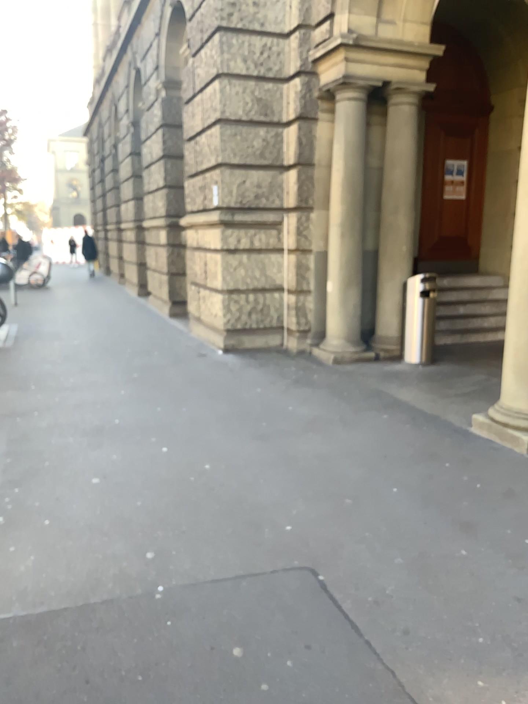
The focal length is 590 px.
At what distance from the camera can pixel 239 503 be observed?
11.1 feet

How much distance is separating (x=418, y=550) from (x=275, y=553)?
70cm

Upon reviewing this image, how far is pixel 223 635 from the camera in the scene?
2273 mm

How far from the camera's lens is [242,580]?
264 centimetres

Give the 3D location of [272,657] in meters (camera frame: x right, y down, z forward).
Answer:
(0.03, 1.15, 2.17)

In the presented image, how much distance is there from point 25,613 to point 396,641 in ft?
4.84

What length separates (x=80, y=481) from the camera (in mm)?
3611

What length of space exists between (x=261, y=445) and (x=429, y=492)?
4.11ft

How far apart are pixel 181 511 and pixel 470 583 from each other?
4.96 feet

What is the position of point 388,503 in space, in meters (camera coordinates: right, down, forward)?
(0.71, 0.91, 3.38)

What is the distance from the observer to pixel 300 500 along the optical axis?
11.2 feet

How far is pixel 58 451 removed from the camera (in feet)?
13.4

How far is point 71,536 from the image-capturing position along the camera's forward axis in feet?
9.76

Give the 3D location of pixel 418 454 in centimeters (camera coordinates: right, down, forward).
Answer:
(107, 76, 408)

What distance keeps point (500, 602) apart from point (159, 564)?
4.95 ft

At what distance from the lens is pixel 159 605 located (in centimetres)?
245

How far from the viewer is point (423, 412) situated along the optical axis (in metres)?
4.91
